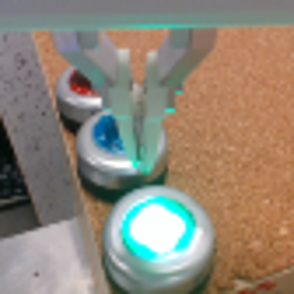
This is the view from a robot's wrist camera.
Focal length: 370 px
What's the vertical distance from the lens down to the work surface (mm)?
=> ~228 mm.
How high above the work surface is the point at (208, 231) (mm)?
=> ~36 mm.
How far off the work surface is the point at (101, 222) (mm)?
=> ~0 mm.
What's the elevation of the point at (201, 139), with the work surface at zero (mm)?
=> ~0 mm.
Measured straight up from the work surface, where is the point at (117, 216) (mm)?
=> ~38 mm.
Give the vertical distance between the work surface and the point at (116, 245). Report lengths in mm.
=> ~37 mm.
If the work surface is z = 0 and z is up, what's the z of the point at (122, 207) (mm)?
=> ~38 mm.
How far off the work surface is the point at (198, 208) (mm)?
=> ~36 mm.
